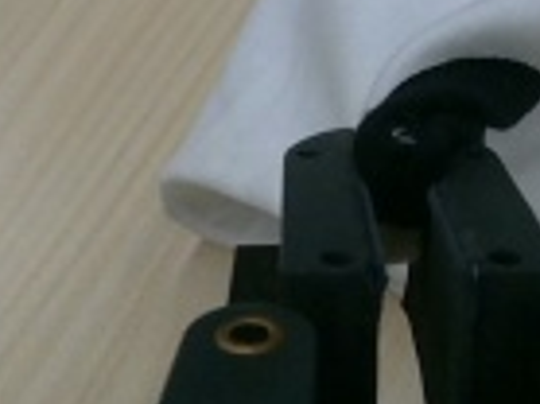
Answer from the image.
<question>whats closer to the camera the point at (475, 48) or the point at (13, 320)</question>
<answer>It looks like the point at (475, 48) is nearer.</answer>
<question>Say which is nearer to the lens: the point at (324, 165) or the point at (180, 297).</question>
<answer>It looks like the point at (324, 165) is nearer.</answer>
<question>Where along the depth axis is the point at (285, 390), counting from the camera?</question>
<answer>I'd estimate 65 mm.</answer>
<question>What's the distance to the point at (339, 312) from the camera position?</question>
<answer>Looks like 78 mm.</answer>
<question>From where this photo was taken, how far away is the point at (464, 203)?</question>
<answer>About 88 mm.</answer>
